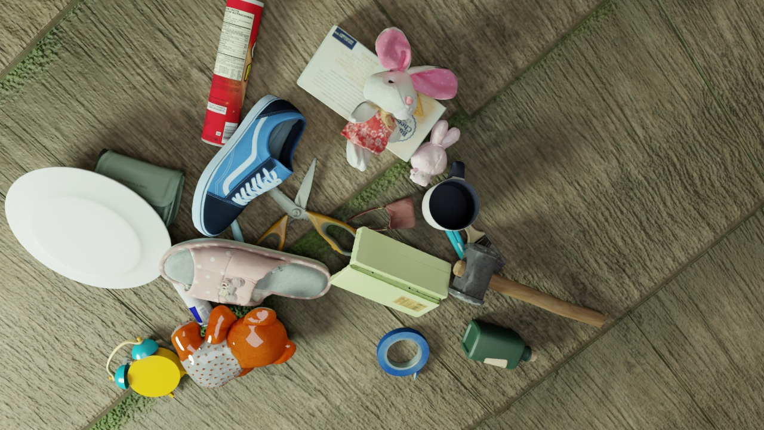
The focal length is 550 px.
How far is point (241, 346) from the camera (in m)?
0.866
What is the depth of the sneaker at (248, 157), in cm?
81.6
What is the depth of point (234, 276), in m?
0.851
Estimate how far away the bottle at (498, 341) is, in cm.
98.7
